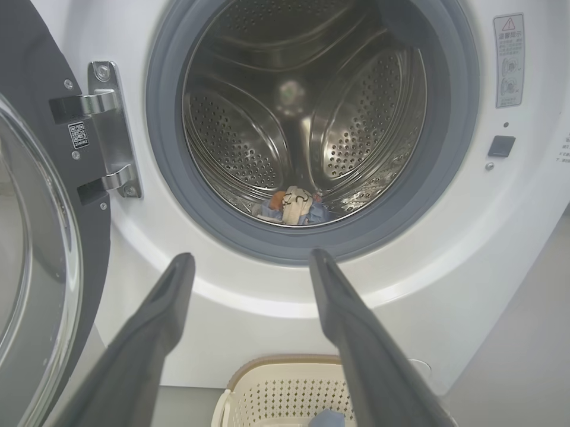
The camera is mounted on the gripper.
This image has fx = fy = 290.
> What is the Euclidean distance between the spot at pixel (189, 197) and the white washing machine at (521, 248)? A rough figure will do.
405 millimetres
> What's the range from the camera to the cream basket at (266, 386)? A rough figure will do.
447 millimetres
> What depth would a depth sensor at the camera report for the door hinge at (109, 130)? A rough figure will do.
283 millimetres
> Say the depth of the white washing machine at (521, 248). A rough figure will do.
368 millimetres
